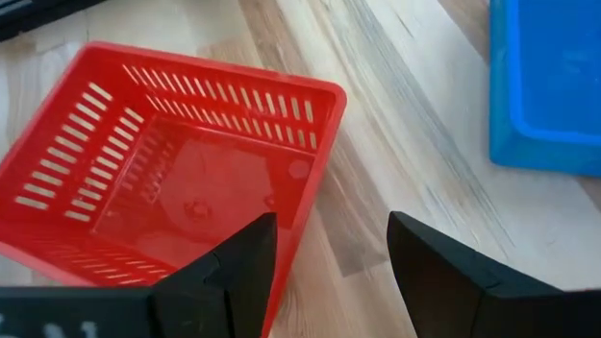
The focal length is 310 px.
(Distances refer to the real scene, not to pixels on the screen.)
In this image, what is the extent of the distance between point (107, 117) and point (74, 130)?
0.079 ft

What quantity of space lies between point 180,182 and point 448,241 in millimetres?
198

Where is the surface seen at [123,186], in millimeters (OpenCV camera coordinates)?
(-136, 14, 238)

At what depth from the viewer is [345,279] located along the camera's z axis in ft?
0.628

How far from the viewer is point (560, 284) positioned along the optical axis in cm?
16.7

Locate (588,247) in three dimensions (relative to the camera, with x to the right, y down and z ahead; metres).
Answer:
(0.163, 0.044, 0.171)

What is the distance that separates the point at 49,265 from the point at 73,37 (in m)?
0.300

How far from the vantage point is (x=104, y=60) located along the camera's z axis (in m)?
0.200

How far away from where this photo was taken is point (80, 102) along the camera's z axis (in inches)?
7.91

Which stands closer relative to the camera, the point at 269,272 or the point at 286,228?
the point at 269,272

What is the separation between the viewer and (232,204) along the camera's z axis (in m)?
0.218

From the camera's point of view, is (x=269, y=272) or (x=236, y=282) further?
(x=269, y=272)

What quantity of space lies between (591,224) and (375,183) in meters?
0.125

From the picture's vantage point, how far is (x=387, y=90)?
23.4 cm

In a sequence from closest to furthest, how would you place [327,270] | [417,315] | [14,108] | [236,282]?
[236,282] < [417,315] < [327,270] < [14,108]

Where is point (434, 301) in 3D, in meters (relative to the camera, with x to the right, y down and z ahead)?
(0.033, 0.033, 0.074)

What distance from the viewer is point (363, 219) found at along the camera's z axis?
0.665 ft

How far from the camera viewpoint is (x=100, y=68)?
204 mm

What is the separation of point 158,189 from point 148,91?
2.81 inches

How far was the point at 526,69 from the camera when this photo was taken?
217 mm

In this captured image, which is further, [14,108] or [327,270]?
[14,108]

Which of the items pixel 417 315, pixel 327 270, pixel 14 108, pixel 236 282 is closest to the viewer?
pixel 236 282

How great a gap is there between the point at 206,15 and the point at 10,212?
0.229 meters
